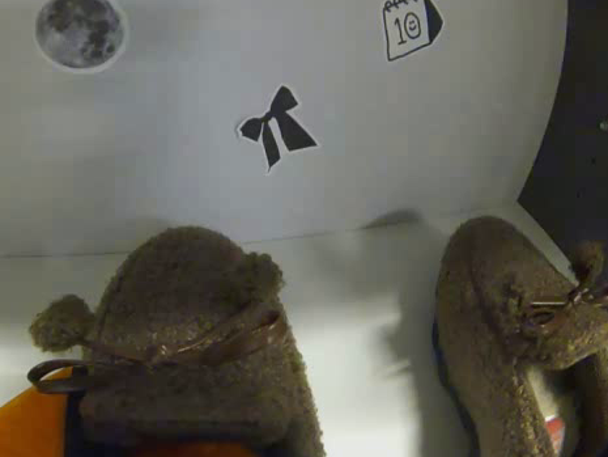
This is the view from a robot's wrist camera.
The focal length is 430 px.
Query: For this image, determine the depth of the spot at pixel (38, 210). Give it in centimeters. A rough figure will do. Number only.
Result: 19
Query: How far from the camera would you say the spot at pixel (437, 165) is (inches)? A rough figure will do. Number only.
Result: 11
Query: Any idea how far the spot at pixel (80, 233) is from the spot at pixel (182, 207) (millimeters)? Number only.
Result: 63
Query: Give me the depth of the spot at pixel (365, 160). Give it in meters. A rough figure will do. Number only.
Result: 0.25
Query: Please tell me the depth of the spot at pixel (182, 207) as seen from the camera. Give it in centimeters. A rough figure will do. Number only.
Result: 23
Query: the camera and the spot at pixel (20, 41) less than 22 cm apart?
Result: yes
